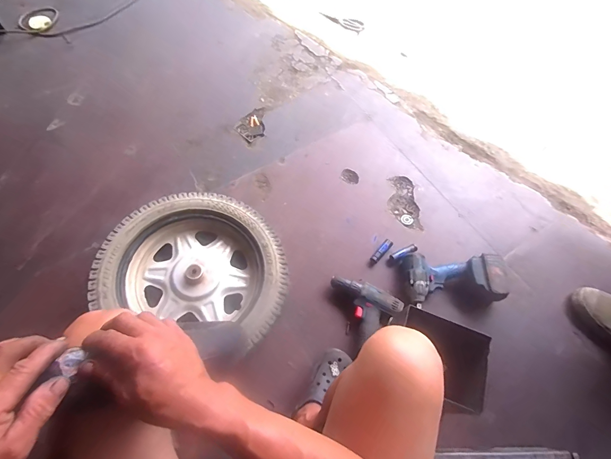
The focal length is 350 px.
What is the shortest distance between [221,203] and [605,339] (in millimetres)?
1018

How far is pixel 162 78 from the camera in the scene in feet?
4.018

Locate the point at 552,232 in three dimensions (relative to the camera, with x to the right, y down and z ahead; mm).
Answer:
(705, 10, 1024)

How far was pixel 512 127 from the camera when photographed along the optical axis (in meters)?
1.370

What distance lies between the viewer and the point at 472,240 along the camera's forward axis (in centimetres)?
99.1

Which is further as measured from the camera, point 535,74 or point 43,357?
point 535,74

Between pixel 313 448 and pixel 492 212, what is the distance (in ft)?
3.199

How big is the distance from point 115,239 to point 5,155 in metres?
0.570

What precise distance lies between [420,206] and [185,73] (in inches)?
36.89

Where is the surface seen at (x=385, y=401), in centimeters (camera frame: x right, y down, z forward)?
(8.6, 18.7, 38.5)

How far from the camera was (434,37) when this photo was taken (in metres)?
1.524

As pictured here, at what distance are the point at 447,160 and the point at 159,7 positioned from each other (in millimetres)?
1288

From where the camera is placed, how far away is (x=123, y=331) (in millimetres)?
344

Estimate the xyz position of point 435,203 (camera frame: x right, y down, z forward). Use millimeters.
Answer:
(385, -77, 1059)

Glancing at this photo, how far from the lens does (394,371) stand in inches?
15.22

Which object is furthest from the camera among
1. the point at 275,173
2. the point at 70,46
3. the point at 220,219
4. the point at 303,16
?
the point at 303,16

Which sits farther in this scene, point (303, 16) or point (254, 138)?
point (303, 16)

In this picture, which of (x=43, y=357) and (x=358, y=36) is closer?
(x=43, y=357)

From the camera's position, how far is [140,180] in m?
1.044

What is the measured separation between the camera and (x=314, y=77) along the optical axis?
1271 millimetres

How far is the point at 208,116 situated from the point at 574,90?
1382mm

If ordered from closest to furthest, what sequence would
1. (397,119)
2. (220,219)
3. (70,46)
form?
(220,219)
(397,119)
(70,46)

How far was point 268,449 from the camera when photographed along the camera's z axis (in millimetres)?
321
